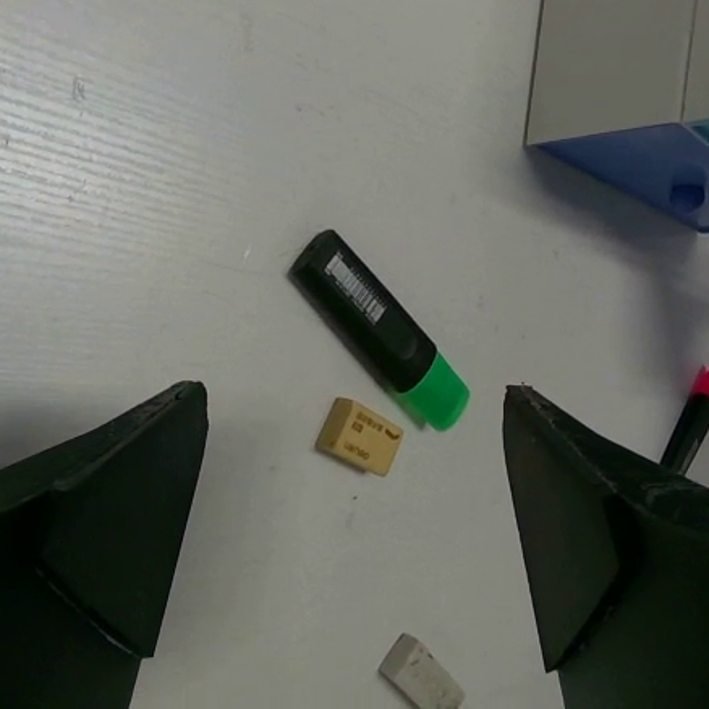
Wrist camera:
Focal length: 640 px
Operator: Are my fingertips within 300 mm of the tan eraser at (356, 434)? Answer in JSON.
Robot: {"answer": true}
Operator: What's the horizontal offset of the grey eraser at (410, 667) from the tool tip in this view, in mm? Answer in JSON. Count right as positive.
Robot: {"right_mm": 22}
